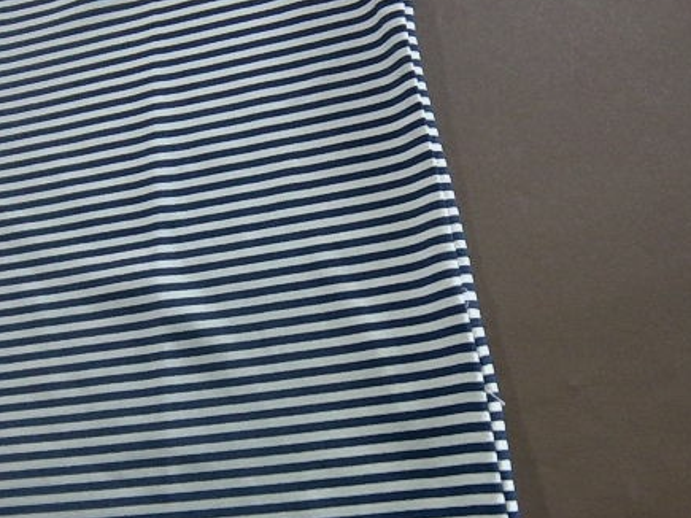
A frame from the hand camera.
<question>In this picture, how far from the camera is the spot at pixel (440, 305)?</question>
<answer>About 9.7 inches</answer>
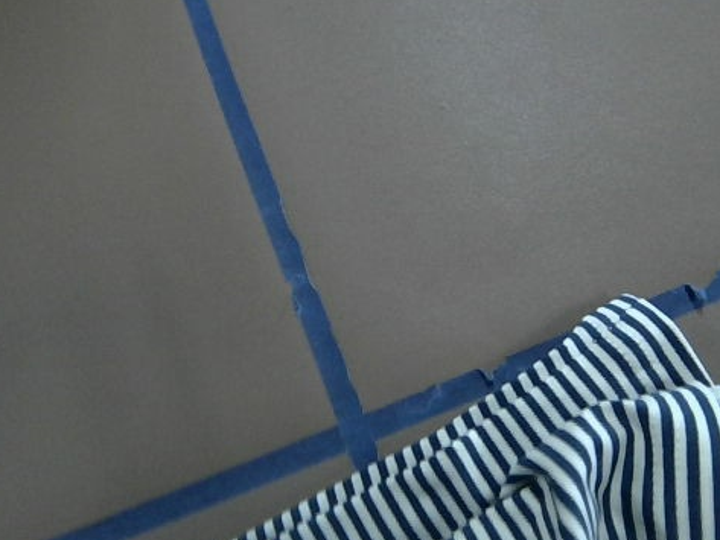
<question>In this picture, how far from the camera is the spot at pixel (694, 123)?</question>
<answer>About 10.3 inches</answer>
